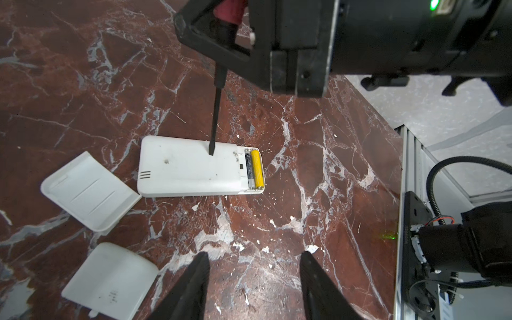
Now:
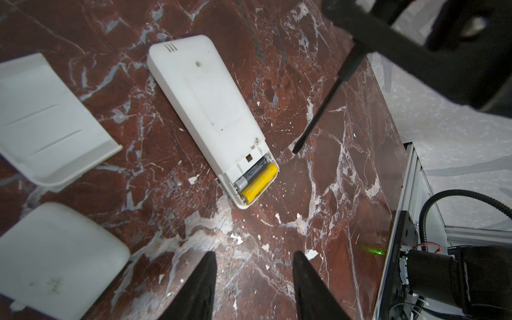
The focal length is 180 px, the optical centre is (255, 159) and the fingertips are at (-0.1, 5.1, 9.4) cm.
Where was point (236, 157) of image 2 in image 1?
[226, 181]
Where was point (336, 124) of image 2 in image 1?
[314, 131]
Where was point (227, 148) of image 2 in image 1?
[216, 178]
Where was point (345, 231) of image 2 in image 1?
[343, 223]
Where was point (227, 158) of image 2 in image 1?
[218, 184]
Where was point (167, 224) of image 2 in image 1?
[181, 244]
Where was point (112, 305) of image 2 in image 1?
[152, 308]
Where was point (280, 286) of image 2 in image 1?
[285, 281]
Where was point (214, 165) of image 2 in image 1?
[208, 193]
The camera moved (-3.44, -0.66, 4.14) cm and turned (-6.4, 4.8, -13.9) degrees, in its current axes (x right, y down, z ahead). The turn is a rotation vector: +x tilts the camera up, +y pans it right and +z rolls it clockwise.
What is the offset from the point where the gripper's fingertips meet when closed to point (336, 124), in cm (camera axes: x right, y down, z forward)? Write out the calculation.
Match in image 1: (314, 131)
Lens distortion: small
Corrected for the turn = (314, 131) rotated by (6.4, -4.8, 13.9) degrees = (306, 124)
Disparity in x = 306 − 336 = -30 px
Pixels from centre = 306 − 255 = 51 px
Depth = (focal length × move right − pixels from centre × move ahead) / disparity = (180 × (-3.44) − 51 × 4.14) / (-30) = (-619.2 − 211.14) / (-30) = -830.34 / (-30) = 27.7 cm
Right of the camera ≈ 12.6 cm
Down from the camera ≈ -5.1 cm
From the fingertips = (right, down, depth) − fingertips = (12.6, -5.1, 27.7) − (-0.1, 5.1, 9.4) = (12.7, -10.2, 18.3) cm
Is that point where the fingertips would close? no
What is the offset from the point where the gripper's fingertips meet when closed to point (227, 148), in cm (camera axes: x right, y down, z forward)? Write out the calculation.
Match in image 1: (216, 178)
Lens distortion: small
Corrected for the turn = (216, 178) rotated by (6.4, -4.8, 13.9) degrees = (199, 146)
Disparity in x = 199 − 227 = -28 px
Pixels from centre = 199 − 255 = -56 px
Depth = (focal length × move right − pixels from centre × move ahead) / disparity = (180 × (-3.44) − (-56) × 4.14) / (-28) = (-619.2 − (-231.84)) / (-28) = -387.36 / (-28) = 13.8 cm
Right of the camera = (x − centre x) × depth / focal length = (227 − 255) × 13.8 / 180 = -2.1 cm
Down from the camera = (y − centre y) × depth / focal length = (148 − 159) × 13.8 / 180 = -0.8 cm
From the fingertips = (right, down, depth) − fingertips = (-2.1, -0.8, 13.8) − (-0.1, 5.1, 9.4) = (-2.0, -5.9, 4.4) cm
Is that point where the fingertips would close? no
